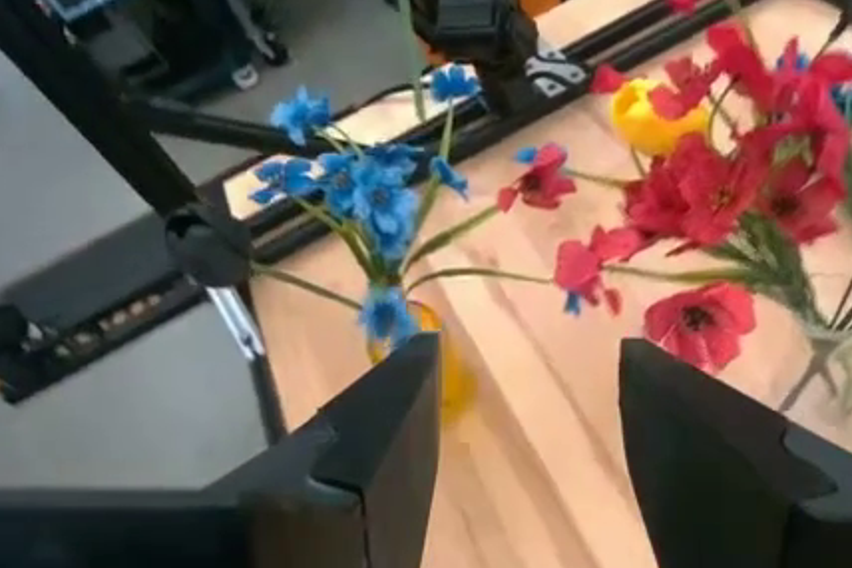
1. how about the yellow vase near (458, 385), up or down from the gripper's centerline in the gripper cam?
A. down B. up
A. down
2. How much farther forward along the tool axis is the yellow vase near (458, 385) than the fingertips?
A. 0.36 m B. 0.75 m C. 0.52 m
A. 0.36 m
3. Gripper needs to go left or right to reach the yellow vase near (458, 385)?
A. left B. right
A. left
